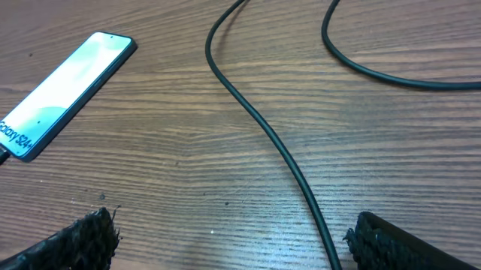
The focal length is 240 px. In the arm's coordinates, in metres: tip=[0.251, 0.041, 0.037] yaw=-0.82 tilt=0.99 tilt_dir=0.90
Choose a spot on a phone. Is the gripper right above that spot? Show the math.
Phone: at (39, 117)
Going straight down, the gripper lands at: (257, 240)
Offset right in the image ≈ -0.207 m
Offset up in the image ≈ 0.112 m
Image right, in the arm's axes = (cos(yaw), sin(yaw)) = (cos(-0.82), sin(-0.82)) = (0.682, -0.731)
Image up, in the arm's axes = (-sin(yaw), cos(yaw)) = (0.731, 0.682)
Move = offset right × image right + offset up × image up = -0.207 × (0.682, -0.731) + 0.112 × (0.731, 0.682) = (-0.059, 0.228) m
New position = tip + move = (0.251, 0.041) + (-0.059, 0.228) = (0.192, 0.269) m
Length of the move = √((-0.059)² + 0.228²) = 0.236 m
Lined up (within 0.02 m)? 0.236 ≥ 0.02, so no
